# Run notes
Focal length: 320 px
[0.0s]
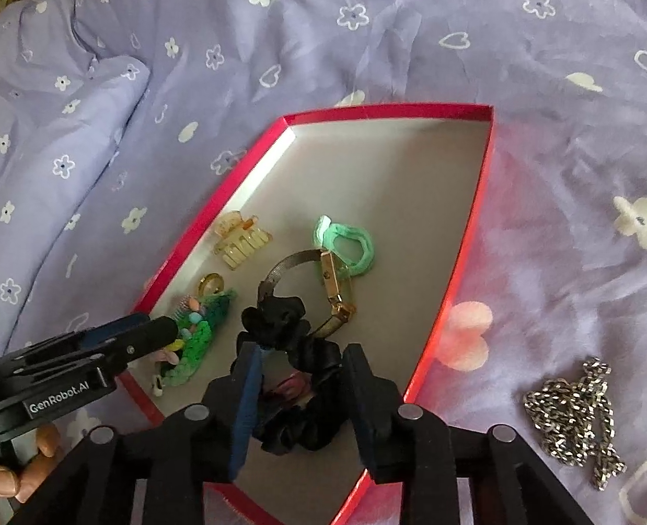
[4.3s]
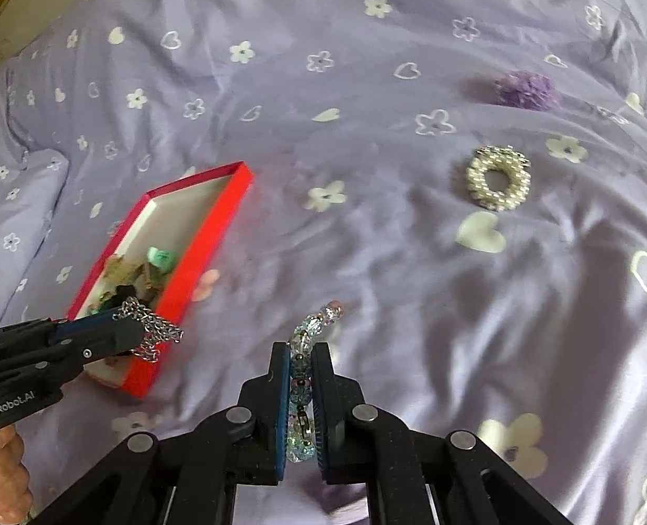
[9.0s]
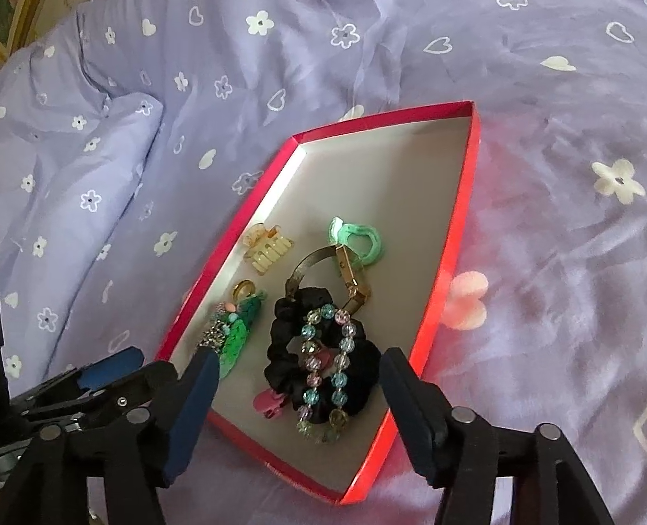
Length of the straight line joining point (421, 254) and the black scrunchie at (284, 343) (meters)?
about 0.10 metres
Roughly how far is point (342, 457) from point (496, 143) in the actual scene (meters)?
about 0.24 metres
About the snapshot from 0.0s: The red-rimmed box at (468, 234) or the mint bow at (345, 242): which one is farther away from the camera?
the mint bow
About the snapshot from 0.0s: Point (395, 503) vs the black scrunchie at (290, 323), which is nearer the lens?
point (395, 503)
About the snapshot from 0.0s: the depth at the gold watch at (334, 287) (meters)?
about 0.17 metres
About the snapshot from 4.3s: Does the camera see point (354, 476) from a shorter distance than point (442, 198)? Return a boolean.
true
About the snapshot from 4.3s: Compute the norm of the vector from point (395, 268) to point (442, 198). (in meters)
about 0.07 metres
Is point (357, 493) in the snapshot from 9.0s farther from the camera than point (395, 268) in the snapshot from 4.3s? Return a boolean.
false
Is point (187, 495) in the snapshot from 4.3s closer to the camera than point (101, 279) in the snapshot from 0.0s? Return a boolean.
true
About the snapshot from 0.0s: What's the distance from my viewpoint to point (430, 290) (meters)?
about 0.17 metres
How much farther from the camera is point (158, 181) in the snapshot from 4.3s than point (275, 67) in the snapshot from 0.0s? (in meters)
0.12 metres
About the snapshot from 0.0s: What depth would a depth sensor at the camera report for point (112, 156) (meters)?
about 0.51 metres
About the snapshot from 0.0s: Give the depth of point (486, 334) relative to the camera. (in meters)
about 0.14 metres
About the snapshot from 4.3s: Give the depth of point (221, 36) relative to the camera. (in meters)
about 0.44 metres
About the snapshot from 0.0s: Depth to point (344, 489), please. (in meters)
about 0.12 metres
